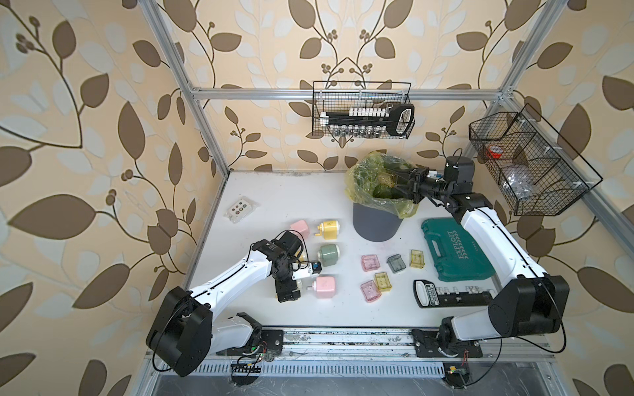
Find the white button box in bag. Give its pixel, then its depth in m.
(242, 207), 1.051 m
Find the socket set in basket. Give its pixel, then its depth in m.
(398, 119), 0.850 m
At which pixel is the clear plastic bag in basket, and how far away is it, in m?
(521, 183), 0.712 m
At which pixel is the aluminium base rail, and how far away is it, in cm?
(317, 344), 76.7 cm
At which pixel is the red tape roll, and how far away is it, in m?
(494, 152), 0.819 m
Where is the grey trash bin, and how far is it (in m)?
(371, 225), 1.009 m
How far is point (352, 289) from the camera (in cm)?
86.8
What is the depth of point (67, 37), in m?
0.53
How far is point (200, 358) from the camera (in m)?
0.44
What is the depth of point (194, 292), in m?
0.45
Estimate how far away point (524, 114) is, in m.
0.83
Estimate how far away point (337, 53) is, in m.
0.83
